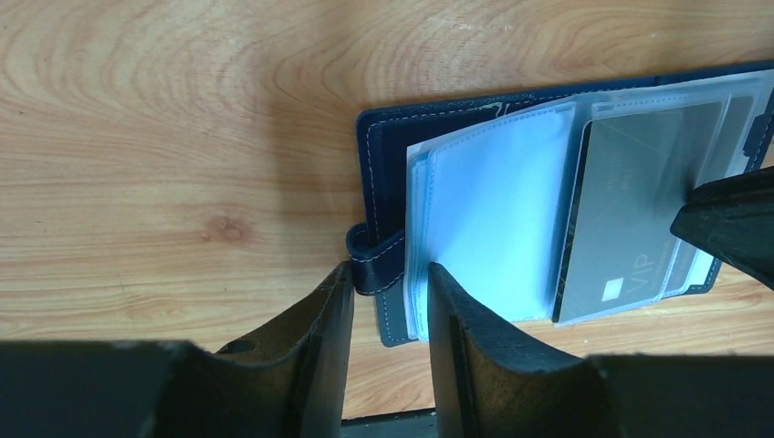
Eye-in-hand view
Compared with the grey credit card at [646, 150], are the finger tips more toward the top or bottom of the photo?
Bottom.
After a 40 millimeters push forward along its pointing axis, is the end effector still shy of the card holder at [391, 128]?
Nope.
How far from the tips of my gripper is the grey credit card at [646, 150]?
100 millimeters.
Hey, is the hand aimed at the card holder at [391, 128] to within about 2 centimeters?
Nope.
